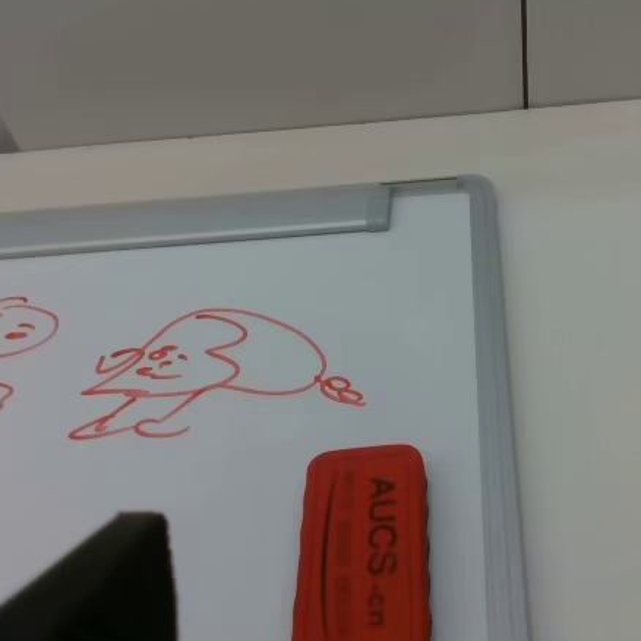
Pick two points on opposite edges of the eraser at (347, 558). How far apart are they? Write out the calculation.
True size ≈ 5.7 cm
Edge pixels: (299, 558), (428, 558)
Size in the image = 428 - 299 = 129 px
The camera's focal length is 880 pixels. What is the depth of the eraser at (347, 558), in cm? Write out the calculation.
Distance = focal length * true size / size in the image = 880 * 5.7 / 129 = 38.9 cm
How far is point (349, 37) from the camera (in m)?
0.635
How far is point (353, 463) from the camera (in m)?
0.422
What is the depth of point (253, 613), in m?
0.398
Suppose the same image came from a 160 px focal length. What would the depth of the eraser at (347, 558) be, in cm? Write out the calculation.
Distance = focal length * true size / size in the image = 160 * 5.7 / 129 = 7.1 cm
